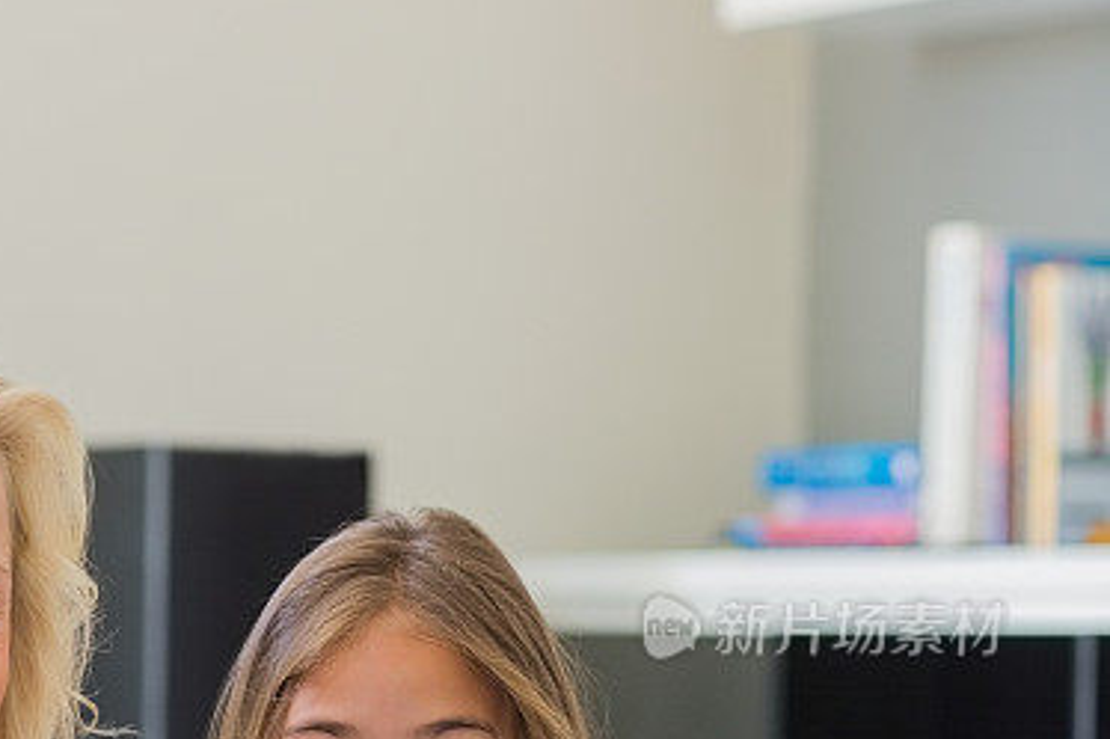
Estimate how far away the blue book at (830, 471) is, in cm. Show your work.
Edges: (761, 468), (919, 467)
Physical size ≈ 15.1 cm
Apparent size = √((919 − 761)² + (468 − 467)²) = 158 px
Focal length ≈ 3160 px
Distance from the camera = focal length × physical size / apparent size = 3160 × 15.1 / 158 = 302.0 cm
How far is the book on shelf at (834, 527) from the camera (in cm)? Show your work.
Edges: (730, 528), (917, 527)
Physical size ≈ 17.5 cm
Apparent size = √((917 − 730)² + (528 − 527)²) = 187 px
Distance from the camera = focal length × physical size / apparent size = 3160 × 17.5 / 187 = 295.7 cm
